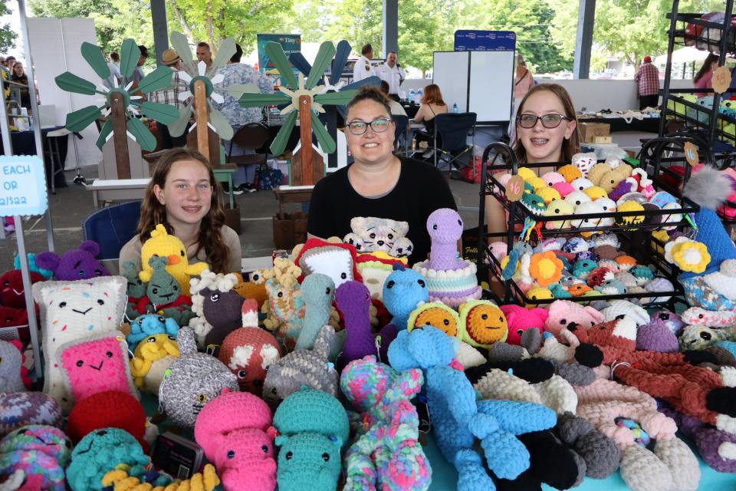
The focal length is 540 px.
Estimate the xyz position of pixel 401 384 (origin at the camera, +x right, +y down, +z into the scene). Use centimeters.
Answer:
(5, 20, 77)

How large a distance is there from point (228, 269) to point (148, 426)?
2.94ft

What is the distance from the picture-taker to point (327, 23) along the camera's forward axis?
1653 cm

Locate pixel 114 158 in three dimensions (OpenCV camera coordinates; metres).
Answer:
(-1.68, -0.58, 3.58)

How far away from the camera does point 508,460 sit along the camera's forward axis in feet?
2.27

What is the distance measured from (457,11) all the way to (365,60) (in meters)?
10.5

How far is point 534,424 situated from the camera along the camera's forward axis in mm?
728

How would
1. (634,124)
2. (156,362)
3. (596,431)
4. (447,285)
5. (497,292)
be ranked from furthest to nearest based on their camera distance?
(634,124) > (497,292) > (447,285) > (156,362) > (596,431)

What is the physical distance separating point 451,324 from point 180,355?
0.47 meters

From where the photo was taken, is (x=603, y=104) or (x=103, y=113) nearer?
(x=103, y=113)

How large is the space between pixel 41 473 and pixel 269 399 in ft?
1.02

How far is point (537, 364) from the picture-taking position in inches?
33.6

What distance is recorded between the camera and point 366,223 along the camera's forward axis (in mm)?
1566

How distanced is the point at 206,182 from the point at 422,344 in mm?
1109

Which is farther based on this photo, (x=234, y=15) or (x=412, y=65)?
(x=412, y=65)

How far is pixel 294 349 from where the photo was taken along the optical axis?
1028 millimetres

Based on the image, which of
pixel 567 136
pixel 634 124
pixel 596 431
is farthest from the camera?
pixel 634 124

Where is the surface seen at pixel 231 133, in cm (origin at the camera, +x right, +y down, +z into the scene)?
(-70, -57, 277)

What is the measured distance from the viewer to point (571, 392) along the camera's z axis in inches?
32.7

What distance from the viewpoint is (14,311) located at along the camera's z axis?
1.12 m

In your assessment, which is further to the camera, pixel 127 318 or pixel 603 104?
pixel 603 104

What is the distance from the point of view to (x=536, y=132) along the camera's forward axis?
1.72 metres

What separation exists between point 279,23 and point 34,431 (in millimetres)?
14993
